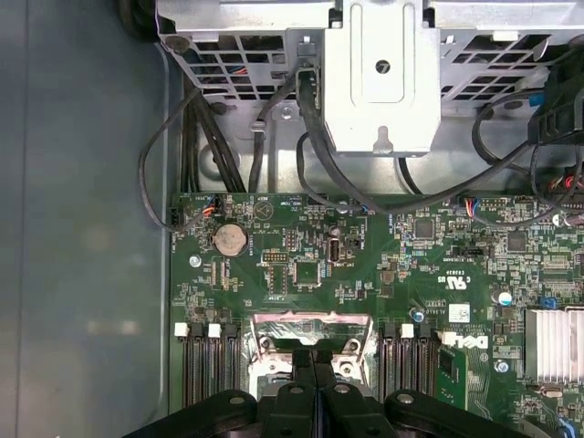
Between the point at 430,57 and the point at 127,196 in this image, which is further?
the point at 127,196

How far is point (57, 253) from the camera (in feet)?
0.420

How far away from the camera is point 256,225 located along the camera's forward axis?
0.233 meters

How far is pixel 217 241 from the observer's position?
8.99 inches

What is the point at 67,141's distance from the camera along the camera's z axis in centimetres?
13.3

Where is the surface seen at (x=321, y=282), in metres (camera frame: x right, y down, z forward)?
(0.020, 0.038, 0.231)

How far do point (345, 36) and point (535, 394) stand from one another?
0.238m

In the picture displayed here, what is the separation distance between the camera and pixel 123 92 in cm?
17.7

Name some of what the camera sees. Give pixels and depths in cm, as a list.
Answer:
- green board [365, 233]: 23.1 cm

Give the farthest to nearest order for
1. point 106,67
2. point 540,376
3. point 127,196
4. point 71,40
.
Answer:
point 540,376
point 127,196
point 106,67
point 71,40

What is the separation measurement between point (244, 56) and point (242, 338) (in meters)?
0.165

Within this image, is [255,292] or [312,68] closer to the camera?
[312,68]

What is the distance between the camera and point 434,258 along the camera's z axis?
8.99 inches

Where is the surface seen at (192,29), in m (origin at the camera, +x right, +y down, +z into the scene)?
(-0.042, -0.084, 0.156)

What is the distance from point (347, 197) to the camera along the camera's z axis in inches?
9.11

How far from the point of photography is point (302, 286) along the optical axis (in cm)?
23.1

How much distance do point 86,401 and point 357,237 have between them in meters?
0.165

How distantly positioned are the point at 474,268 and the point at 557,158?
9.5cm
